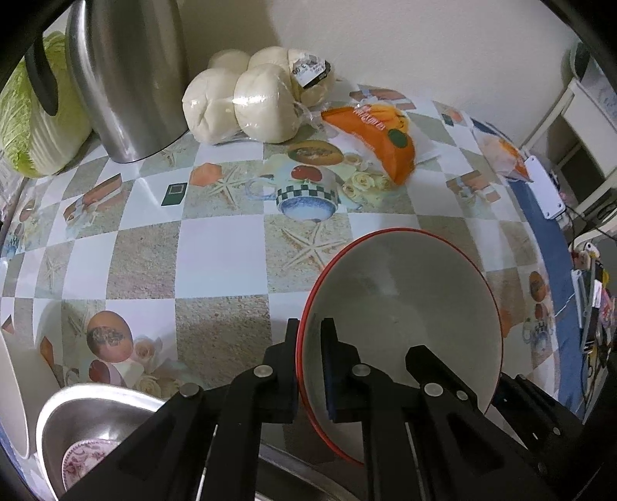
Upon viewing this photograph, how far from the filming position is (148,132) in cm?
17.2

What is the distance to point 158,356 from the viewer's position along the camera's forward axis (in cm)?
12.8

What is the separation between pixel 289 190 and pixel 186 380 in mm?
160

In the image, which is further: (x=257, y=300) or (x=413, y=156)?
(x=413, y=156)

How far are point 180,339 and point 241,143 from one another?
7.12 inches

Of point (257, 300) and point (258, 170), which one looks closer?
point (257, 300)

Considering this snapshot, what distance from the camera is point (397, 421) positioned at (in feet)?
0.176

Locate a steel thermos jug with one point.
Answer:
[127, 73]

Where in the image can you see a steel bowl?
[89,416]

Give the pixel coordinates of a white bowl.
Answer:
(12,389)

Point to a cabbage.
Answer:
(35, 127)

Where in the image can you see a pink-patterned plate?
(83,459)

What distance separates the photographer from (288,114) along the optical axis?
16.9 cm

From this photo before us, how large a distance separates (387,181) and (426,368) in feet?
0.537

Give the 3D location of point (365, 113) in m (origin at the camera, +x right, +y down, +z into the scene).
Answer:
(0.054, -0.142, 0.184)

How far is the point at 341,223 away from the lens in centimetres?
17.9

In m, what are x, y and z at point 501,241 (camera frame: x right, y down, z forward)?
(0.218, -0.026, 0.199)

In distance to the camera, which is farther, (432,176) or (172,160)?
(432,176)

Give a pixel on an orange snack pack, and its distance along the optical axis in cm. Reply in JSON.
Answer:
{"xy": [382, 135], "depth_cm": 17.9}

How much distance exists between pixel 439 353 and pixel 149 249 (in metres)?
0.224

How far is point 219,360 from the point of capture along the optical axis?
13.4 centimetres

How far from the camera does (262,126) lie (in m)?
0.172

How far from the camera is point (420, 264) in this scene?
0.130 metres
